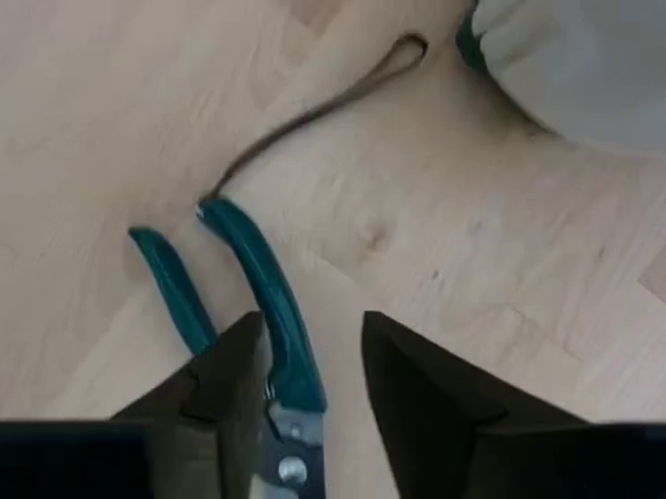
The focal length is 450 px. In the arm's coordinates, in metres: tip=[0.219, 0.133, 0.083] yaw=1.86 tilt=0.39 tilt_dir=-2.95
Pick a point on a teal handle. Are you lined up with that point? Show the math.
Teal handle: at (294, 376)
Going straight down, the gripper lands at: (286, 302)
Error right in the picture ~ 0.004 m
Error up in the picture ~ -0.030 m
Picture right, in the arm's axes = (cos(yaw), sin(yaw)) = (cos(1.86), sin(1.86)) = (-0.285, 0.958)
Picture up, in the arm's axes = (-sin(yaw), cos(yaw)) = (-0.958, -0.285)
Move = error right * picture right + error up * picture up = 0.004 * (-0.285, 0.958) + (-0.030) * (-0.958, -0.285) = (0.028, 0.012) m
New position = tip + move = (0.219, 0.133) + (0.028, 0.012) = (0.247, 0.145) m
Distance to move = sqrt(0.028**2 + 0.012**2) = 0.030 m
Lined up (within 0.02 m)? 0.030 >= 0.02, so no
